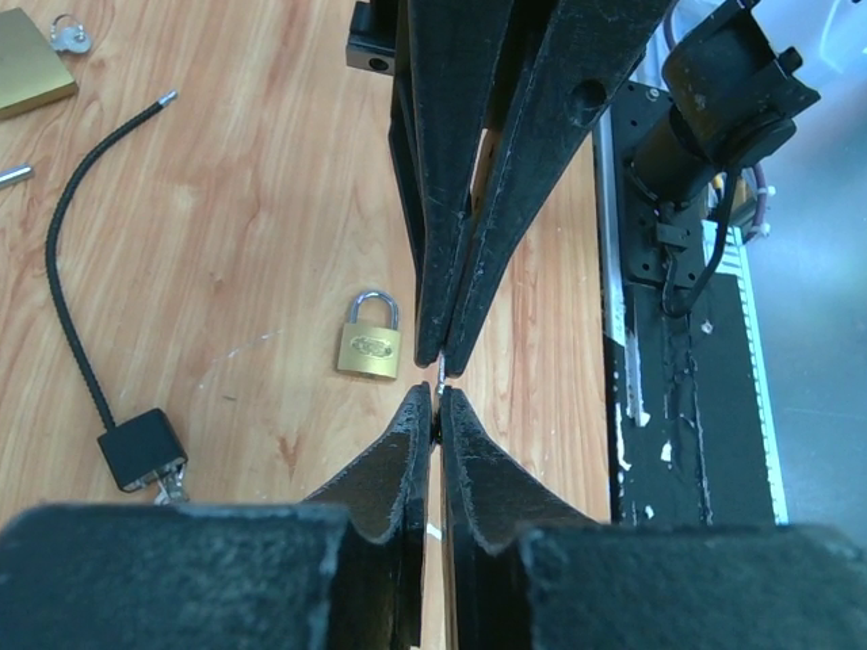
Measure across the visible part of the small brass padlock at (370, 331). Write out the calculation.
Real size ≈ 3.5 cm
Edges: (343, 328), (399, 336)
Apparent size = √((399 - 343)² + (336 - 328)²) = 57 px
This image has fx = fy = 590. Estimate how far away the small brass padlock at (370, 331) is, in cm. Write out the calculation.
Depth = focal length · real size / apparent size = 590 · 3.5 / 57 = 36.2 cm
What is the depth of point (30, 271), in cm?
33.2
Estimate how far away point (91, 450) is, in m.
0.307
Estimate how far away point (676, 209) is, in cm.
46.9
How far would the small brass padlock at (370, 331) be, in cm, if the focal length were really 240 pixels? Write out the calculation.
Depth = focal length · real size / apparent size = 240 · 3.5 / 57 = 14.7 cm
